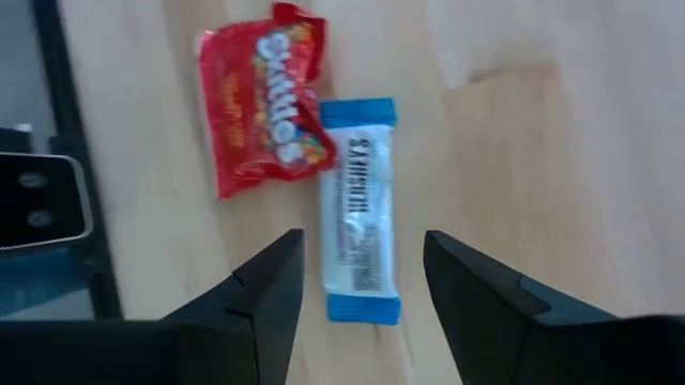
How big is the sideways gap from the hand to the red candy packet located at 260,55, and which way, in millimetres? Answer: 46 left
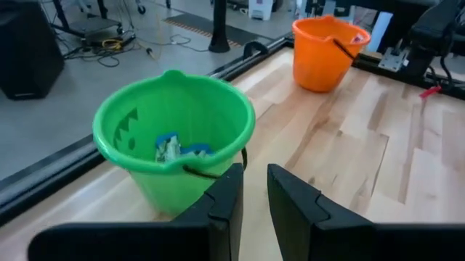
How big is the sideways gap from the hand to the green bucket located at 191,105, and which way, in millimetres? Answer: 69 left
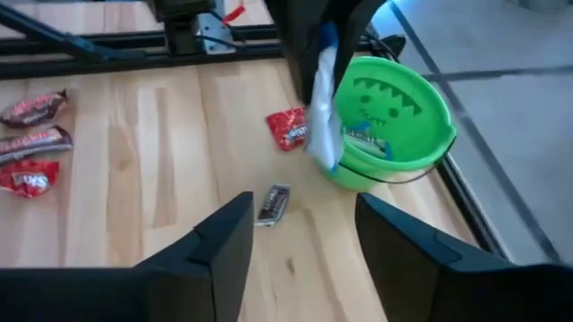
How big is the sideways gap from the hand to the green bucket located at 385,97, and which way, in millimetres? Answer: 133 right
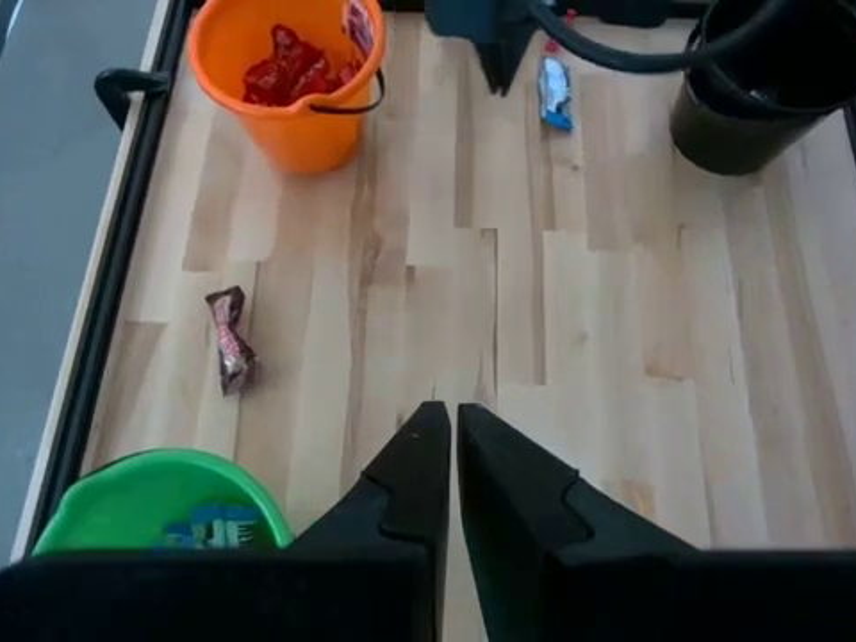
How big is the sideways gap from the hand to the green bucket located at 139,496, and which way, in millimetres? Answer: 192 left
